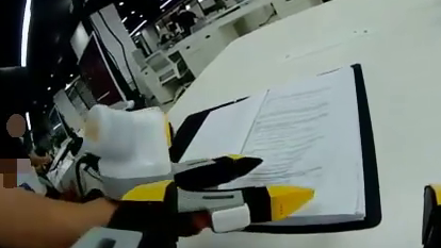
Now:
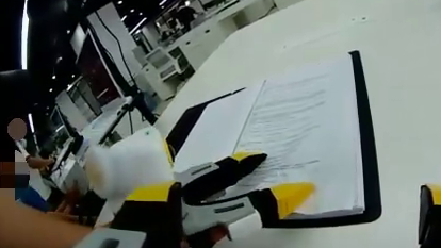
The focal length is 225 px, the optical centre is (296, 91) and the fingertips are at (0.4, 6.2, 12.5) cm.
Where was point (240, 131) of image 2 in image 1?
[244, 139]
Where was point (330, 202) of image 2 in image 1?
[332, 207]
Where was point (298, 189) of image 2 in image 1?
[295, 191]
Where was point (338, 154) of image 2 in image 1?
[340, 162]
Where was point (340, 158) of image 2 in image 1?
[342, 165]
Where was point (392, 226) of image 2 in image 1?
[392, 230]
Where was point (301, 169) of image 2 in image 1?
[304, 176]
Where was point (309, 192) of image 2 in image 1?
[309, 196]
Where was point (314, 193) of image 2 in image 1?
[314, 198]
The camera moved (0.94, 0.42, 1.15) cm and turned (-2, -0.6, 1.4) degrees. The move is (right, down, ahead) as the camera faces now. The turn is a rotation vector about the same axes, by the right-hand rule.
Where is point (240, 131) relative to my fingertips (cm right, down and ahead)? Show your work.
Same point in image 1: (244, 139)
Lens distortion: small
With the camera's turn undone = (244, 139) rotated by (2, 0.6, -1.4) degrees = (248, 132)
Parallax in x = 248 - 240 = 8 px, too small to triangulate
Depth by eye: about 36.1 cm
Right of the camera: about -9.4 cm
Down from the camera: about 6.7 cm
Offset = (right, down, depth) - fingertips = (-9.4, 6.7, 36.1) - (0.4, 6.2, 12.5) = (-9.8, 0.5, 23.6) cm
Is that point where the fingertips would close? no
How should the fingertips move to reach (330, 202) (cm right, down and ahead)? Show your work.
Same point in image 1: (332, 207)
Lens distortion: too large to triangulate
Depth by eye: about 19.0 cm
Right of the camera: about 3.2 cm
Down from the camera: about 10.4 cm
Offset = (right, down, depth) - fingertips = (3.2, 10.4, 19.0) - (0.4, 6.2, 12.5) = (2.8, 4.2, 6.5) cm
Is that point where the fingertips would close? no
